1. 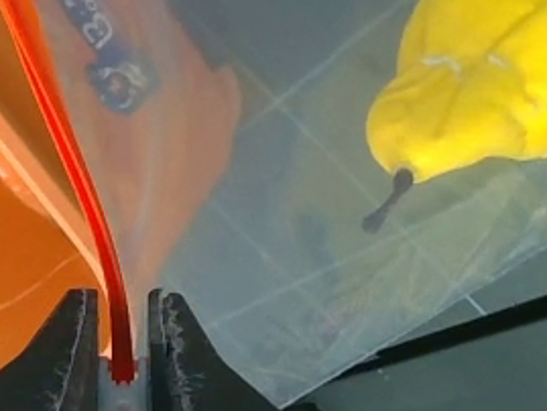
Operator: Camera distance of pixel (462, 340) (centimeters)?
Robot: 52.6 cm.
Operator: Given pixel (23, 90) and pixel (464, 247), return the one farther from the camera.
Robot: Pixel (464, 247).
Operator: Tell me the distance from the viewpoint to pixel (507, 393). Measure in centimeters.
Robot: 53.3 cm.
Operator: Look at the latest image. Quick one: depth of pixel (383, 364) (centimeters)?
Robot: 57.4 cm.
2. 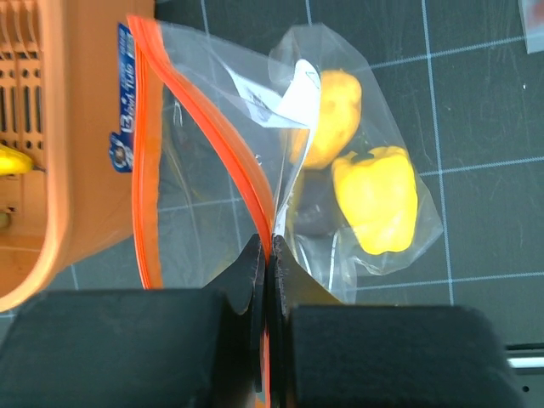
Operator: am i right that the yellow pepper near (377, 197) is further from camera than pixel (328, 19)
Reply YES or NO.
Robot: NO.
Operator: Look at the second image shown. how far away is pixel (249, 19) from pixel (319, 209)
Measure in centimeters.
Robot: 19.8 cm.
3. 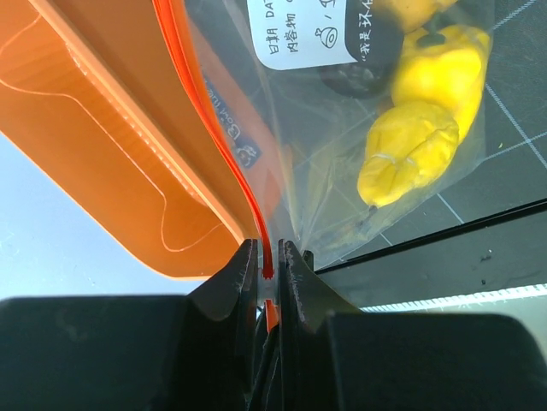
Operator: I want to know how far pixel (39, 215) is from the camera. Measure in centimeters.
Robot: 76.7 cm.
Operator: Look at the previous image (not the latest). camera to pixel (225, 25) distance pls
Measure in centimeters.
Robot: 32.8 cm.
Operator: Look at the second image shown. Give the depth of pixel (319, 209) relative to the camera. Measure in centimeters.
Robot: 30.8 cm.
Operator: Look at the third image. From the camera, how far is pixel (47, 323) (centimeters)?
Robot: 3.6 cm.
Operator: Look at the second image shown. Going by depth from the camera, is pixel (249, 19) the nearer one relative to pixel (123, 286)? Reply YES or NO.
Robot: YES.
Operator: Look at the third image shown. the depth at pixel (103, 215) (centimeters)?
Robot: 49.6 cm.
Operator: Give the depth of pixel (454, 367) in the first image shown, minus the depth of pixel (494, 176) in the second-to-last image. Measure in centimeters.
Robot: 23.6 cm.
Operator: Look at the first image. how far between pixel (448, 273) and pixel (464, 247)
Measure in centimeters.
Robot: 2.1 cm.
